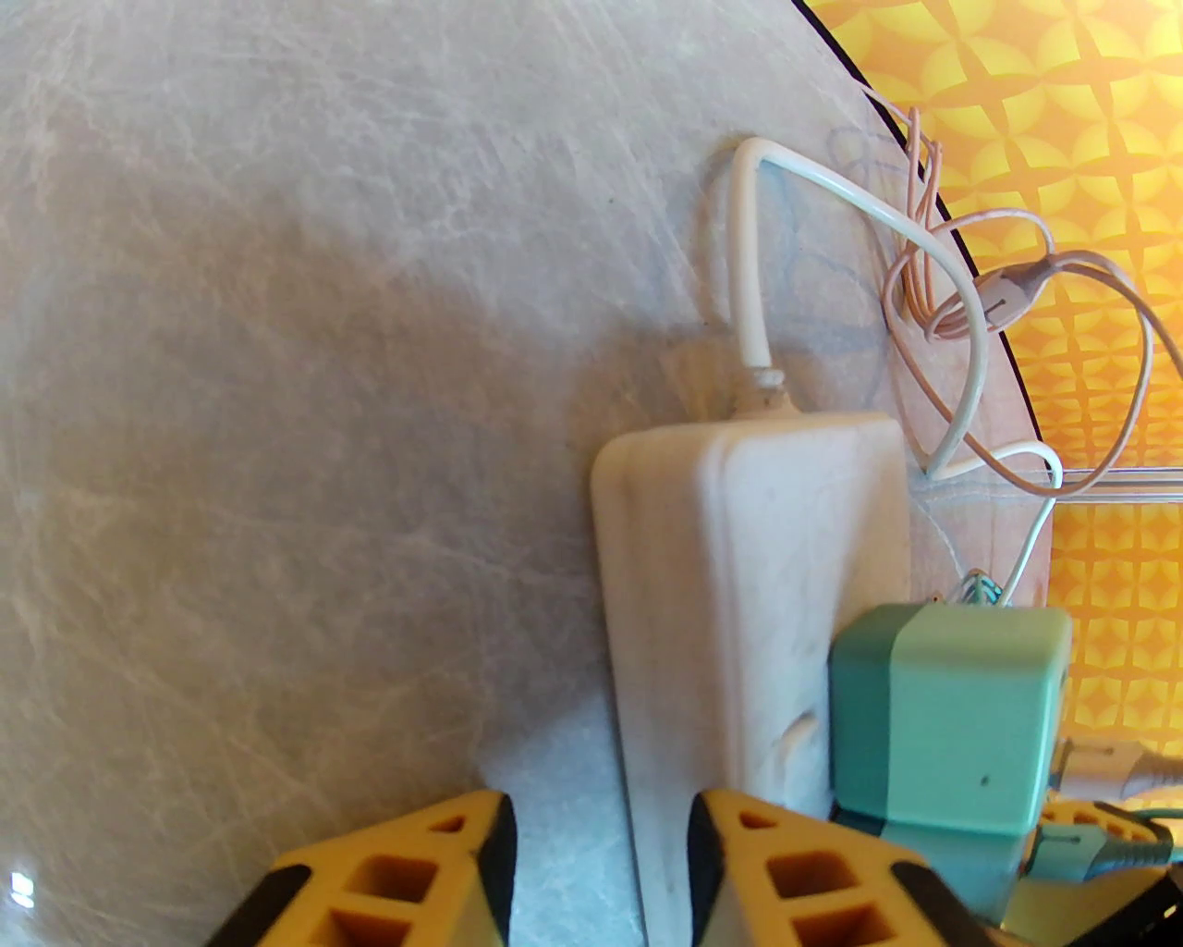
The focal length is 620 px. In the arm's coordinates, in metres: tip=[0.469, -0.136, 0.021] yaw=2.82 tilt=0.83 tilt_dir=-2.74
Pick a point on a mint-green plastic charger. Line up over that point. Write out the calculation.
Mint-green plastic charger: pixel (946, 698)
Where the gripper would land: (516, 763)
Error right in the image: about 0.045 m
Error up in the image: about 0.011 m
Image right, in the arm's axes = (cos(yaw), sin(yaw)) = (cos(2.82), sin(2.82)) = (-0.949, 0.316)
Image up, in the arm's axes = (-sin(yaw), cos(yaw)) = (-0.316, -0.949)
Move = error right * image right + error up * image up = 0.045 * (-0.949, 0.316) + 0.011 * (-0.316, -0.949) = (-0.046, 0.004) m
New position = tip + move = (0.469, -0.136) + (-0.046, 0.004) = (0.423, -0.132) m
Length of the move = sqrt((-0.046)^2 + 0.004^2) = 0.046 m
Lined up already (within 0.02 m)? 0.046 >= 0.02, so no
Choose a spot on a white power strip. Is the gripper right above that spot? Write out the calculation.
White power strip: pixel (745, 537)
Where the gripper would land: (516, 763)
Error right in the image: about 0.017 m
Error up in the image: about 0.038 m
Image right, in the arm's axes = (cos(yaw), sin(yaw)) = (cos(2.82), sin(2.82)) = (-0.949, 0.316)
Image up, in the arm's axes = (-sin(yaw), cos(yaw)) = (-0.316, -0.949)
Move = error right * image right + error up * image up = 0.017 * (-0.949, 0.316) + 0.038 * (-0.316, -0.949) = (-0.028, -0.031) m
New position = tip + move = (0.469, -0.136) + (-0.028, -0.031) = (0.441, -0.167) m
Length of the move = sqrt((-0.028)^2 + (-0.031)^2) = 0.042 m
Lined up (within 0.02 m)? 0.042 >= 0.02, so no
